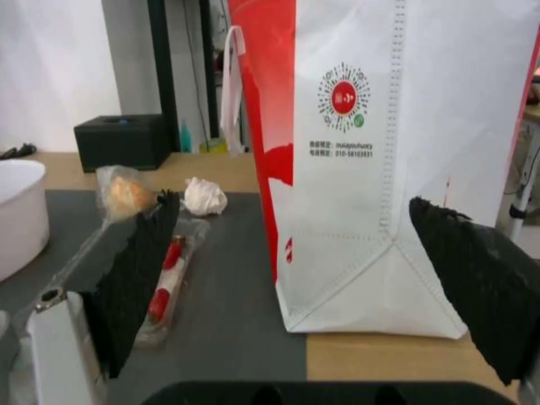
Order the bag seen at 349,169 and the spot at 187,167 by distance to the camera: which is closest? The bag seen at 349,169
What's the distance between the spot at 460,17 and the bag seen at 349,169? 131 mm
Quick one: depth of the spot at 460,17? 227 mm
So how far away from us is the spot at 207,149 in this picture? 1084 mm
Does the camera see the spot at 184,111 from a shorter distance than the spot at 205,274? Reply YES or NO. NO
